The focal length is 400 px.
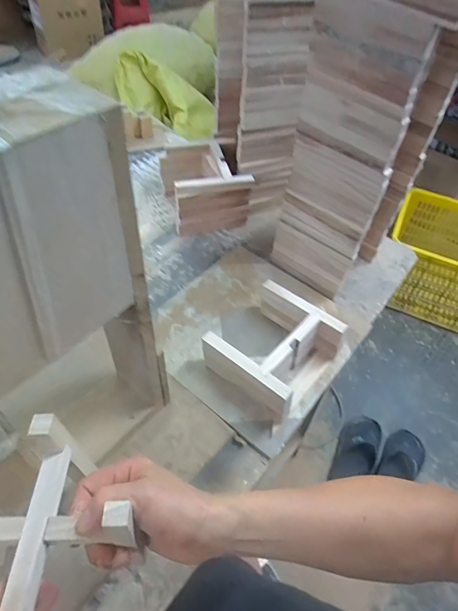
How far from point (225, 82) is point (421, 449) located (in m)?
1.15

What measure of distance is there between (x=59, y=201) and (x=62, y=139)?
3.9 centimetres

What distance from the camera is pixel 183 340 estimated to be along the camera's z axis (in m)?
0.66

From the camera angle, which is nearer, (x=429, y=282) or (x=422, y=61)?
(x=422, y=61)

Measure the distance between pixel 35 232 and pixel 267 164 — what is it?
631mm

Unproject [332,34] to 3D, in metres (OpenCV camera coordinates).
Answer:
(0.127, -0.331, 0.487)

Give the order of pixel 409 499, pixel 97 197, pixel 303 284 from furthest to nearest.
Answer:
pixel 303 284 → pixel 409 499 → pixel 97 197

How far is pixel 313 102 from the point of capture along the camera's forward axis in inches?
21.59

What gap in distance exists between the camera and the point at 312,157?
61.1 cm

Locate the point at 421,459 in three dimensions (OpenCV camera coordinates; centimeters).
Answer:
(58.0, 46.4, 119.9)

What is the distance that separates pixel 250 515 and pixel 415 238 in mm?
1775

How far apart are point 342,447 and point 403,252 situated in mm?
637

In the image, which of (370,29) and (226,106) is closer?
(370,29)

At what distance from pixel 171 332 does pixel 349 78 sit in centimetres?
44.7

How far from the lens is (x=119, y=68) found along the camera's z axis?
177.4 centimetres

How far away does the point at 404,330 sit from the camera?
1.53 metres

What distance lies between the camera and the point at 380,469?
1.14 m

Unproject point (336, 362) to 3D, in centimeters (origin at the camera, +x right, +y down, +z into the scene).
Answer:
(17.4, 9.3, 64.7)

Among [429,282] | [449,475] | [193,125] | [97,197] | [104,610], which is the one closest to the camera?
[97,197]

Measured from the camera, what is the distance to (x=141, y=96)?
5.985 feet

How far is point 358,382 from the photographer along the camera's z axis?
138.7 centimetres

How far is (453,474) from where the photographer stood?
46.72 inches
